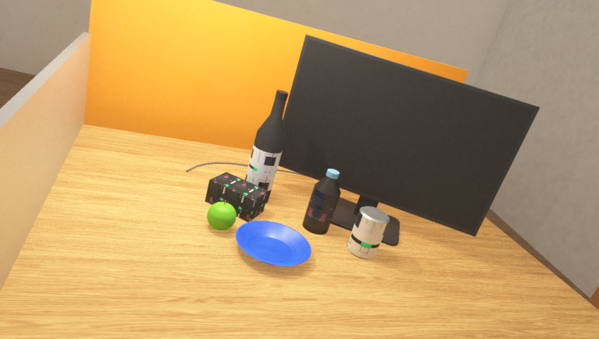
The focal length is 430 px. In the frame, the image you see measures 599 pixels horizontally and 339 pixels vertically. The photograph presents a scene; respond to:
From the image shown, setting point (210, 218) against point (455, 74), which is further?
point (455, 74)

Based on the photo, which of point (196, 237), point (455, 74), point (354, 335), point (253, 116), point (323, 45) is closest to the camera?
point (354, 335)

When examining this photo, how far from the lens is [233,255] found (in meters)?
0.896

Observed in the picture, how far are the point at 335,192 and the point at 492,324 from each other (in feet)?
1.474

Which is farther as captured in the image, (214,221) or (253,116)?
(253,116)

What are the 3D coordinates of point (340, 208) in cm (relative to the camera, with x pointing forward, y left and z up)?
(122.3, -11.9, -11.3)

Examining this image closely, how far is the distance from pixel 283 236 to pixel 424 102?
1.582 feet

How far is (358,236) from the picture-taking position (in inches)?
39.71

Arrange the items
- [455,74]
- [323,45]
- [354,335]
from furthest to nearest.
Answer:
[455,74] > [323,45] > [354,335]

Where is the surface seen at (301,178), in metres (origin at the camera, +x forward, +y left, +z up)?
(1.375, -0.008, -0.029)

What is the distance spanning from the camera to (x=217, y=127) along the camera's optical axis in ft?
5.000

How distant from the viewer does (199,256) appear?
0.862 meters

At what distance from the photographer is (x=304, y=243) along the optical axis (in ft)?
3.202

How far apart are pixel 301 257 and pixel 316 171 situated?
1.066 ft

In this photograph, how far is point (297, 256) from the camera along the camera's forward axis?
0.943 m

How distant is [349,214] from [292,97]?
0.365 metres

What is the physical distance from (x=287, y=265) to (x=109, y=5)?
0.961 meters

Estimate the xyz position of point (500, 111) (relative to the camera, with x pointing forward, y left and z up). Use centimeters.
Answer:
(102.9, -48.6, 13.9)

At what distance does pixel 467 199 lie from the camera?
1.113 metres

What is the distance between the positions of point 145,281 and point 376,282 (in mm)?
489

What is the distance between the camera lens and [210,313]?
28.59 inches

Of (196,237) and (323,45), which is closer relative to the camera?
(196,237)

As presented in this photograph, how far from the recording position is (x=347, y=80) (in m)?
1.096
